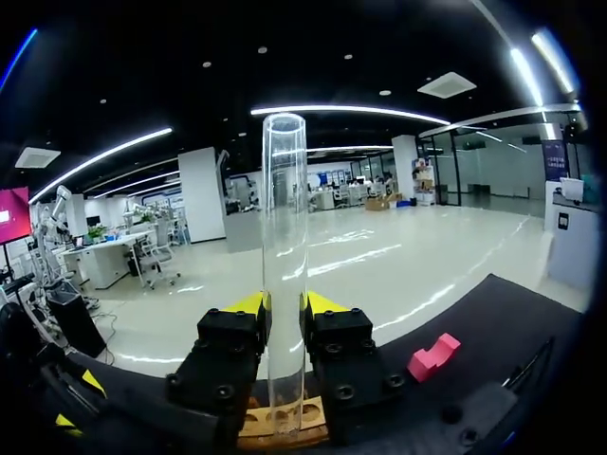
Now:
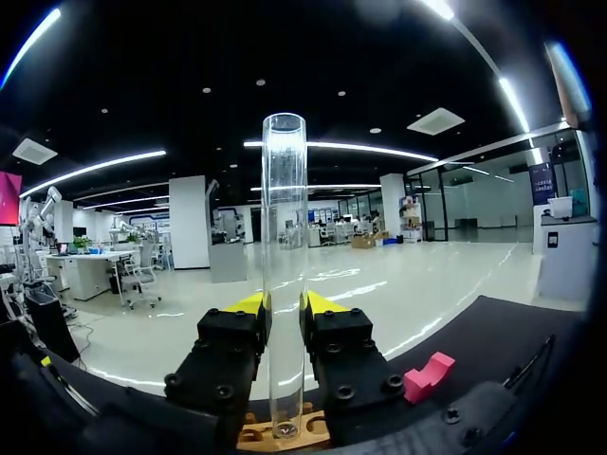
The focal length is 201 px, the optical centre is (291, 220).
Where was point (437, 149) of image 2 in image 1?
[449, 112]
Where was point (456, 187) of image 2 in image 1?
[469, 151]
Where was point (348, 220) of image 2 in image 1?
[361, 182]
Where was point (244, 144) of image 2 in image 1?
[251, 112]
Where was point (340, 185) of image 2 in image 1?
[351, 147]
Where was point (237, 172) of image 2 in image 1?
[246, 141]
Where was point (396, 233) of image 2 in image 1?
[410, 196]
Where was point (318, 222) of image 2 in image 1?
[331, 184]
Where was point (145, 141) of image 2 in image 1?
[149, 122]
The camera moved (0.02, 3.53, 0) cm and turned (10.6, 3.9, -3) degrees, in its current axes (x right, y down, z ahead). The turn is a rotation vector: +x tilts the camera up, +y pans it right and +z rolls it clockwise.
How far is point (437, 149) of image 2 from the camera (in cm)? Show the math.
Match in image 1: (449, 112)
Lens distortion: too large to triangulate
Depth by eye ~ 405.4 cm
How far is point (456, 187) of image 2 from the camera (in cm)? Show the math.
Match in image 1: (469, 151)
Lens distortion: too large to triangulate
Depth by eye ~ 431.1 cm
